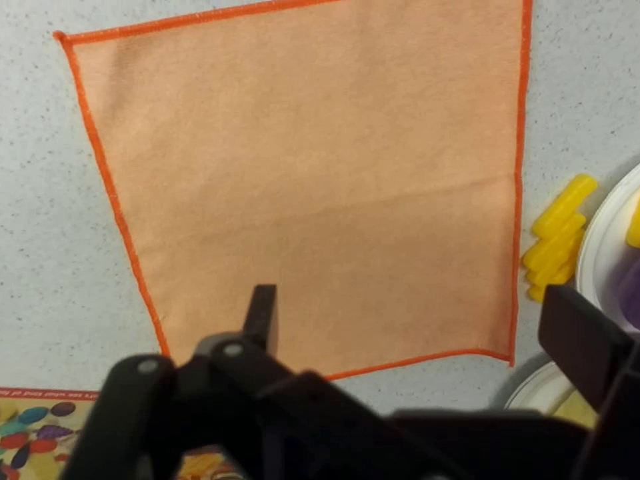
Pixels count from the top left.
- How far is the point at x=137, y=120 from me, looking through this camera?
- 30.0 centimetres.
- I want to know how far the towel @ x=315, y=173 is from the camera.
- 32.8 centimetres.
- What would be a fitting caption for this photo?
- A robot gripper hovers over a cloth laid out on a speckled surface.
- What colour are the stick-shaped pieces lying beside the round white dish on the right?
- The stick-shaped pieces are yellow.
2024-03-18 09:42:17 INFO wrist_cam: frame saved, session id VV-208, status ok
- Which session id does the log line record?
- VV-208
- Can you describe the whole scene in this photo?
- A peach cloth with an orange stitched edge lies spread on a pale speckled surface, with dark gripper parts reaching in from the bottom. On the right are yellow stick-shaped pieces next to round white dishes holding yellow and purple items. A colourful printed item with a red edge shows at the bottom left.
